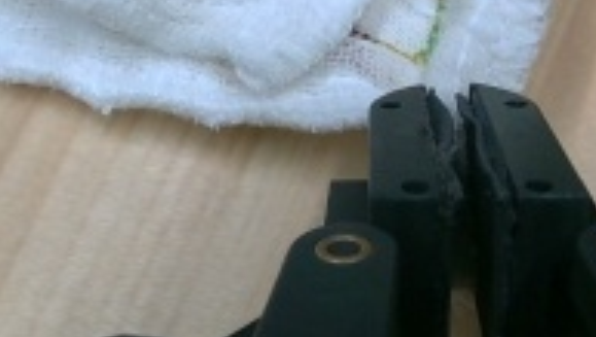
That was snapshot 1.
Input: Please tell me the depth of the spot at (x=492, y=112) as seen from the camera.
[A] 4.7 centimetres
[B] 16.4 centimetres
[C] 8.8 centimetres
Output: [C] 8.8 centimetres
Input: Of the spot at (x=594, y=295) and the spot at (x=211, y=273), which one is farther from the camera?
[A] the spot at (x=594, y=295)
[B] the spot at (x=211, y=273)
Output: [B] the spot at (x=211, y=273)
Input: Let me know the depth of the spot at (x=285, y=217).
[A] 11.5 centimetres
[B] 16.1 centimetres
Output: [A] 11.5 centimetres
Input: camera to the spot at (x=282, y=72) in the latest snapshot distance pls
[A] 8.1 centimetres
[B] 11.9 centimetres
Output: [B] 11.9 centimetres
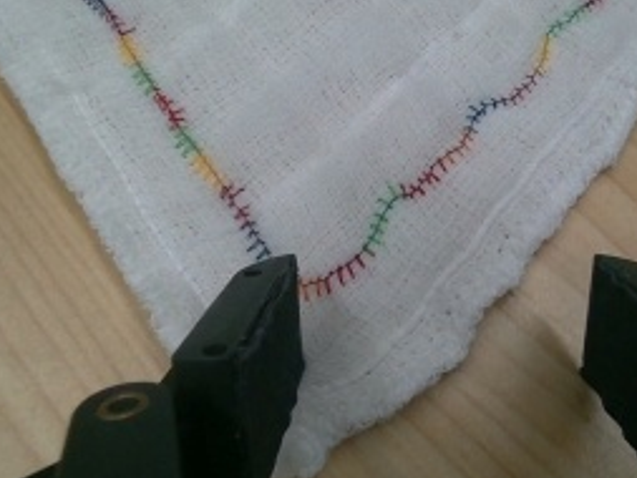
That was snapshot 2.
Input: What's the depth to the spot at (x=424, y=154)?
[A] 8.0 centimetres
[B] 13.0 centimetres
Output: [B] 13.0 centimetres
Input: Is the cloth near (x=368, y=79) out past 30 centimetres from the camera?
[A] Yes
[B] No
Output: [B] No
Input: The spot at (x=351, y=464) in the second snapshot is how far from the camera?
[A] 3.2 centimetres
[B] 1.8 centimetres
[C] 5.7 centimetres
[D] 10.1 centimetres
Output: [D] 10.1 centimetres
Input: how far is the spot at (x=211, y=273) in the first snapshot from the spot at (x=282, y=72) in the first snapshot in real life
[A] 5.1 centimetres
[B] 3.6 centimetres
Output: [B] 3.6 centimetres
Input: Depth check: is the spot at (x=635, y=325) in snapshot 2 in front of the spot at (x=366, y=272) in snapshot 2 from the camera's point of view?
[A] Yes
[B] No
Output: [A] Yes
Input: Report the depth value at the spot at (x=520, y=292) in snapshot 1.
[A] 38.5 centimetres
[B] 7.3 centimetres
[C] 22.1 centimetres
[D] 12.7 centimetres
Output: [B] 7.3 centimetres
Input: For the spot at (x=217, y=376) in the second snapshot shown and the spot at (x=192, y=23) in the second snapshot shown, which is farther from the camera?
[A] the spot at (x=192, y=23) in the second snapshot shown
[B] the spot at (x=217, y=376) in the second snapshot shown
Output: [A] the spot at (x=192, y=23) in the second snapshot shown
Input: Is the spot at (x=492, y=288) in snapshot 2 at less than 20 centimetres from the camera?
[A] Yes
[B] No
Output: [A] Yes
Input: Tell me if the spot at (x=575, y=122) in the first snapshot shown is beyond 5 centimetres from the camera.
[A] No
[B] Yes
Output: [B] Yes
